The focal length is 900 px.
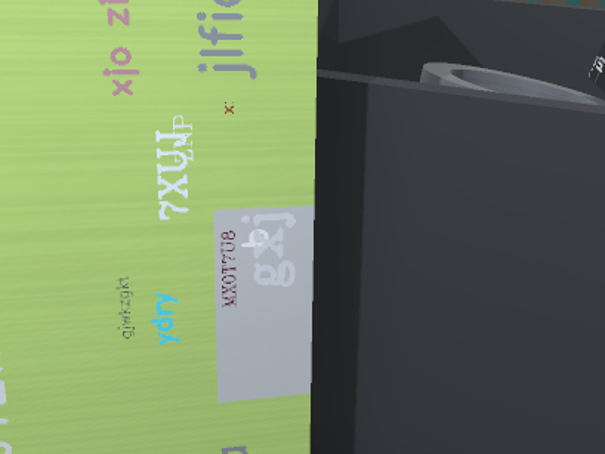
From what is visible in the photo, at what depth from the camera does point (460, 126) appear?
0.956ft

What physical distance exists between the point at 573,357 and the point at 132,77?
0.168 m

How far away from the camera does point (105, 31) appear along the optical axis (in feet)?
0.791

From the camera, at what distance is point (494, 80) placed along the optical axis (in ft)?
1.533

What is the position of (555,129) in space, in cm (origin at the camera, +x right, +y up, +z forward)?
(8.0, 3.1, 27.7)

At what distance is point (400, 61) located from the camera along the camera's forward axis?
60.1 centimetres

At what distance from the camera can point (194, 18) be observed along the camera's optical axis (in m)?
0.244

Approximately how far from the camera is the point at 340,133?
0.313 metres

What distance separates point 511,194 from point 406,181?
0.037 meters

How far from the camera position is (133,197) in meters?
0.258

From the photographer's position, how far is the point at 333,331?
340 millimetres

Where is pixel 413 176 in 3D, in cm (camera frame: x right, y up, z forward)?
(3.8, 1.7, 30.5)

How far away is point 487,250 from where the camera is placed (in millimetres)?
300

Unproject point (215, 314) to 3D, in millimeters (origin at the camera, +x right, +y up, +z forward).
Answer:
(-26, -26, 275)
